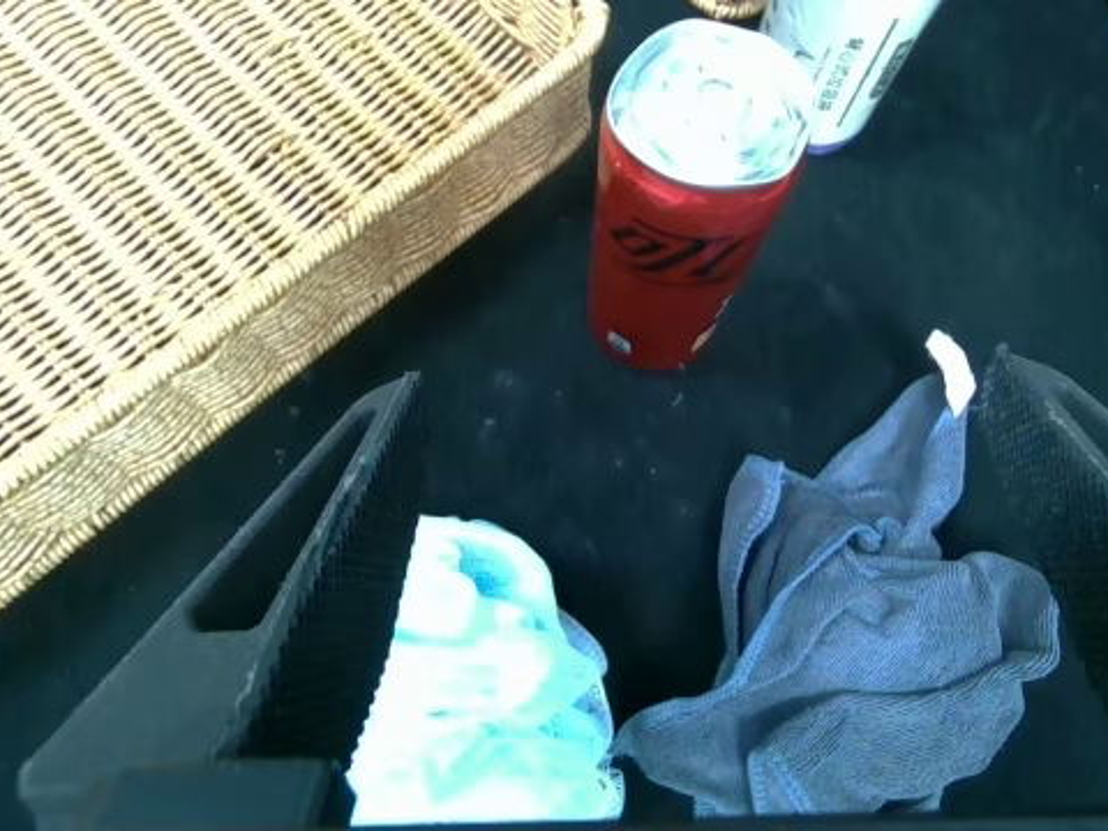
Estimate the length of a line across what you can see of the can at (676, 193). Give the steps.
Physical size ≈ 5.0 cm
Edges: (599, 173), (773, 220)
Size in pixels = √((773 - 599)² + (220 - 173)²) = 180 px
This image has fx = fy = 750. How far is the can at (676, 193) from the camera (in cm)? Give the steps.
Depth = focal length × physical size / size in pixels = 750 × 5.0 / 180 = 20.8 cm
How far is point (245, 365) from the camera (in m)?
0.270
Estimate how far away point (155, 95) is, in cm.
32.0
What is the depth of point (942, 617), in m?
0.261
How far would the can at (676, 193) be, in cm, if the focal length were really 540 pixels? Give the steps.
Depth = focal length × physical size / size in pixels = 540 × 5.0 / 180 = 15.0 cm
